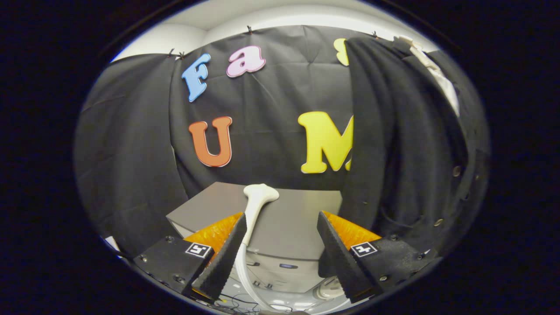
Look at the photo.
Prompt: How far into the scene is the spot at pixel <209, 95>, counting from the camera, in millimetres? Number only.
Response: 597

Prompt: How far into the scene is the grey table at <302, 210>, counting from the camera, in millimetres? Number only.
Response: 356

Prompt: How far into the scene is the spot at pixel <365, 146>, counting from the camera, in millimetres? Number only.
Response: 168

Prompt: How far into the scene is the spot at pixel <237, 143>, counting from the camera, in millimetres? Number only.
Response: 651

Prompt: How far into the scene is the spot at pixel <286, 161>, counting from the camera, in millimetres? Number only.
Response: 637

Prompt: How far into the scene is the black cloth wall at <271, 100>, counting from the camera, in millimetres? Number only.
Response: 576

